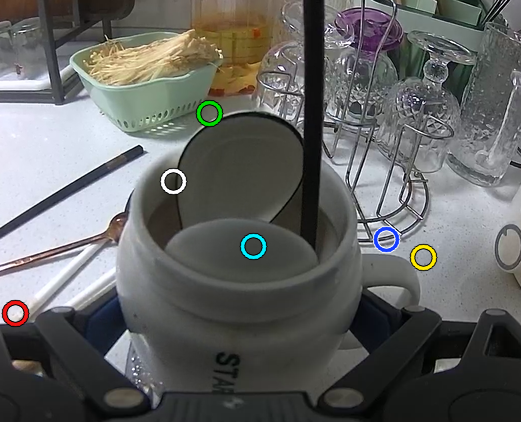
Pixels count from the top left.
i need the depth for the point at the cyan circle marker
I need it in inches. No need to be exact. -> 3
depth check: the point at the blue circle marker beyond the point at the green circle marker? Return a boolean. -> False
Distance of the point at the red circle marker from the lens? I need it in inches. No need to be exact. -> 8
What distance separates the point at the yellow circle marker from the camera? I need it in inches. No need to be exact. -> 10
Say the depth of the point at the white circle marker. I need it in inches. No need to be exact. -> 4
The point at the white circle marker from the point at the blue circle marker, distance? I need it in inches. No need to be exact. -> 8
